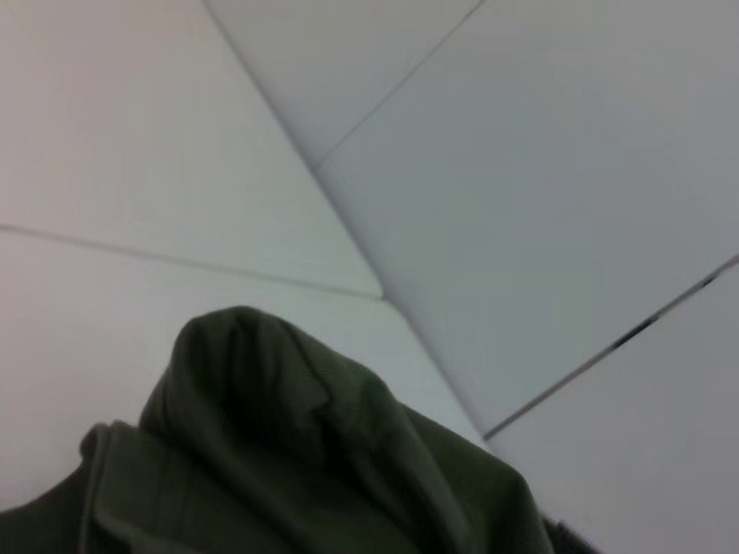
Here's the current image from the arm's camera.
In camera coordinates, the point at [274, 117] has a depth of 909 mm.
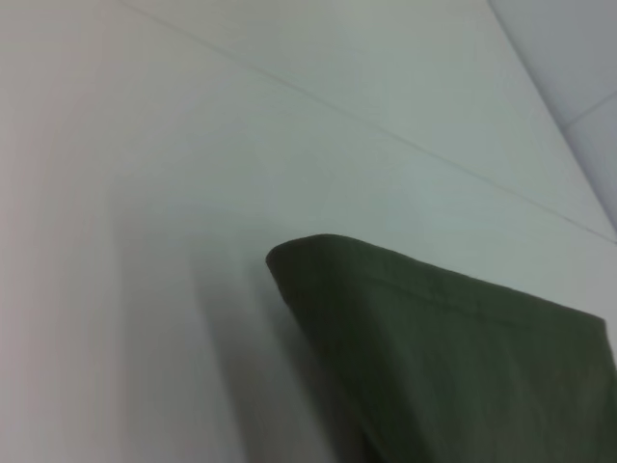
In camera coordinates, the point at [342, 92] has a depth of 431 mm.
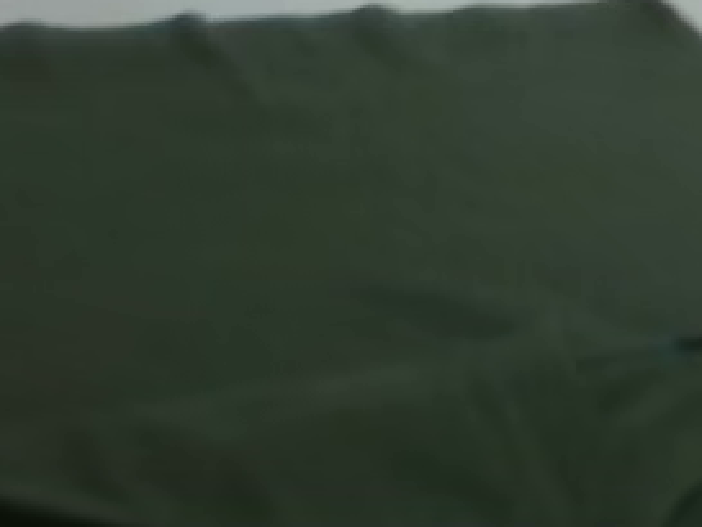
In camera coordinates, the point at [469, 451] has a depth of 396 mm.
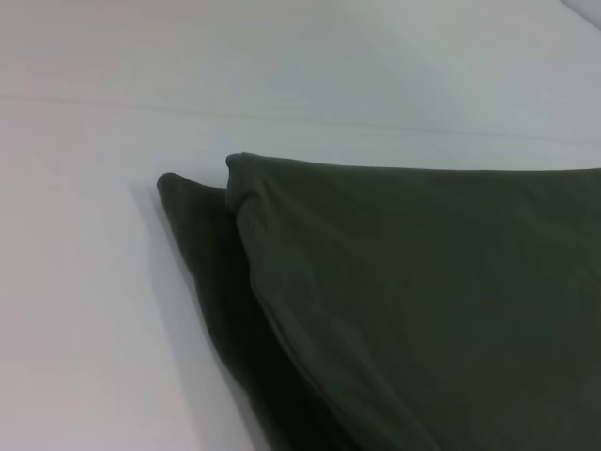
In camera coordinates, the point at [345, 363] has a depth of 252 mm.
